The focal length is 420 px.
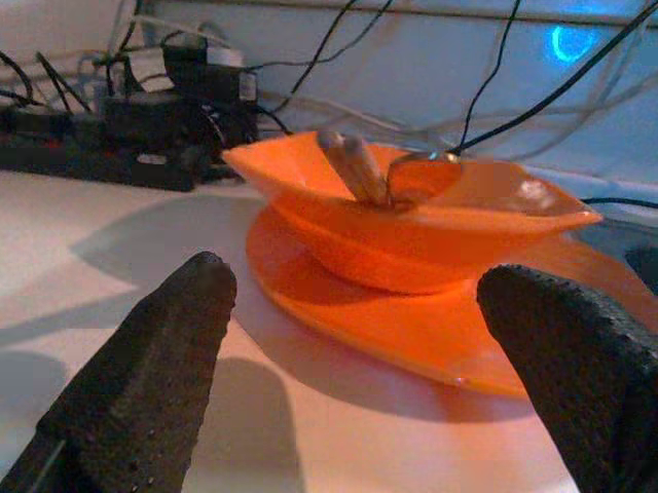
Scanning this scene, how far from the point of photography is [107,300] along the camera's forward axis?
0.670 feet

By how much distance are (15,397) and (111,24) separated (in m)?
0.614

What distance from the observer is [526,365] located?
0.086 meters

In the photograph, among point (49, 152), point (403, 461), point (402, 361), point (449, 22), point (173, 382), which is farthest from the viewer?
point (449, 22)

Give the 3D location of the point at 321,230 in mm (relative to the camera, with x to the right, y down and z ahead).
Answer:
(-5, -8, 185)

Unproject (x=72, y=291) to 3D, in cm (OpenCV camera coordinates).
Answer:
(-13.0, 2.1, 20.8)

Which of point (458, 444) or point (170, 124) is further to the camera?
point (170, 124)

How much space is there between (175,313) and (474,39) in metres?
0.512

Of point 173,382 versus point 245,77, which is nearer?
point 173,382

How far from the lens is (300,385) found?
0.530ft

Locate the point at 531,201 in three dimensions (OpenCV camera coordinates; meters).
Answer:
(0.117, -0.027, 0.245)

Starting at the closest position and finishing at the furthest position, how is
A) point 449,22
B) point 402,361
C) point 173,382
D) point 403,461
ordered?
point 173,382 < point 403,461 < point 402,361 < point 449,22

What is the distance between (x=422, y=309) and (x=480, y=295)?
0.329ft

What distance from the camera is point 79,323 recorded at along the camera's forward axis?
18.5cm

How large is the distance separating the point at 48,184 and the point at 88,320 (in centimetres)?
23.7

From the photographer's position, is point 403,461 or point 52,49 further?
point 52,49

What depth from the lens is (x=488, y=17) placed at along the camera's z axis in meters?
0.461

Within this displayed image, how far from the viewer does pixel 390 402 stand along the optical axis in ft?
0.518

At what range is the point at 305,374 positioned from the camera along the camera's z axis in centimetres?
16.7

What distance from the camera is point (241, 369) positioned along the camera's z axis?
167mm

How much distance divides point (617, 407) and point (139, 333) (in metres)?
0.075

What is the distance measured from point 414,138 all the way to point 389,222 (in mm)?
414

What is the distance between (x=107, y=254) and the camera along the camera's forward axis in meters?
0.249
